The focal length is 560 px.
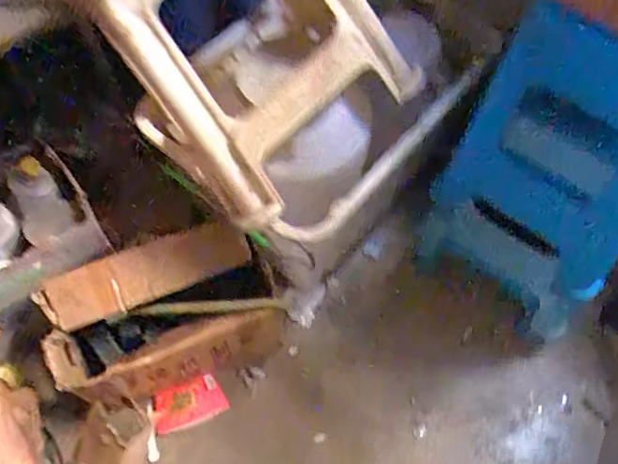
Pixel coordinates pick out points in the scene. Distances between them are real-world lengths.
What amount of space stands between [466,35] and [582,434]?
0.839m

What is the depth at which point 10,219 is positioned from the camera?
1.100m

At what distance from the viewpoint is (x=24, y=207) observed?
111.7 centimetres

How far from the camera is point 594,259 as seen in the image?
1.000 m

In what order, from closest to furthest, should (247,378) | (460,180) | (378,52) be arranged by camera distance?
(378,52), (460,180), (247,378)

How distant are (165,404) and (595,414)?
34.51 inches

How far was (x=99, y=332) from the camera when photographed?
111.4cm

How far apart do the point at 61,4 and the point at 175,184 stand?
0.390 meters

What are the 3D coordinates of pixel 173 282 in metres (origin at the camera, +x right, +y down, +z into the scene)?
(-0.264, 0.098, 1.092)

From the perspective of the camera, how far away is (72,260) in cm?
110.5

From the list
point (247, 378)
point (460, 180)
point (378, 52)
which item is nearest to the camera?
point (378, 52)

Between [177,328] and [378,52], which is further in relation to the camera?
[177,328]

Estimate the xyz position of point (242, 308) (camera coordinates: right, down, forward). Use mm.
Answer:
(-125, 144, 1057)

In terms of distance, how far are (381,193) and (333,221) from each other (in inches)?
9.45

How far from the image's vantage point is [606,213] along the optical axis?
928 millimetres

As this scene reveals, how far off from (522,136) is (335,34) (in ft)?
1.233

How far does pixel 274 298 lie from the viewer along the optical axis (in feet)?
3.456

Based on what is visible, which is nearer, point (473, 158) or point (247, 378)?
point (473, 158)

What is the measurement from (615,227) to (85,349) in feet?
3.317

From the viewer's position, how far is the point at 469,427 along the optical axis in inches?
44.77

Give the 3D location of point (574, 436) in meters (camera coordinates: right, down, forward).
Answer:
(0.548, 0.421, 1.134)

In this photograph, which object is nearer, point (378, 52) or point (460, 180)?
point (378, 52)

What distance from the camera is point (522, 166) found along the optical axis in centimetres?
91.6
